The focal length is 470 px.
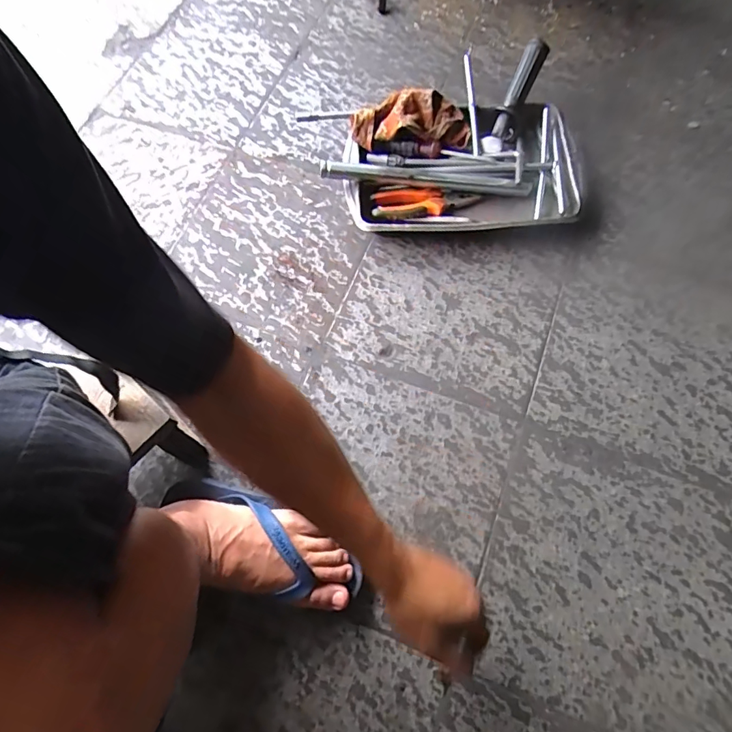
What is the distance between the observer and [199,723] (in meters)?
0.52

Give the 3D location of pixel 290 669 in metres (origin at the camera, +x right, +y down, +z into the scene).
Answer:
(-0.085, 0.340, 0.527)

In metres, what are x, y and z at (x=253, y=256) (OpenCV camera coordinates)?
(-0.177, -0.172, 0.736)

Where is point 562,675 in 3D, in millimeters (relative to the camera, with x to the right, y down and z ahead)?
(216, 339, 515)

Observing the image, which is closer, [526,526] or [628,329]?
[526,526]

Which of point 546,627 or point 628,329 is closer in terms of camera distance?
point 546,627

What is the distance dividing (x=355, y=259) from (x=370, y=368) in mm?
181

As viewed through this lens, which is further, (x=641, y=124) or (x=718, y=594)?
(x=641, y=124)

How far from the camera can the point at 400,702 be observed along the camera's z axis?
1.682ft

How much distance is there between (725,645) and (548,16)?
1.04m

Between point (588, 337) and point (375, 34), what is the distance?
0.70 metres

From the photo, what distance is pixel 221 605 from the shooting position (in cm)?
55.4

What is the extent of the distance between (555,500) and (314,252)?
49.3cm

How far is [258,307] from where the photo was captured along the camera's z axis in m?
0.70

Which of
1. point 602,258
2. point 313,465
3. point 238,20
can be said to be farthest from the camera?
point 238,20

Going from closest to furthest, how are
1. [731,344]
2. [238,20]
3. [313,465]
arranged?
[313,465] → [731,344] → [238,20]

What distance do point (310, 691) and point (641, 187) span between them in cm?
84.5

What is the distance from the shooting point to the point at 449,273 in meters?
0.71

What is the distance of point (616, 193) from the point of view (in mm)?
740

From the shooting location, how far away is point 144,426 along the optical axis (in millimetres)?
530

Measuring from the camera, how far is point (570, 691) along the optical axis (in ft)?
1.67

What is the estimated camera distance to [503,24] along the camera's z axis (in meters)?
0.87

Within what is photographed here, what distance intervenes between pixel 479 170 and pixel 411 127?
0.411ft
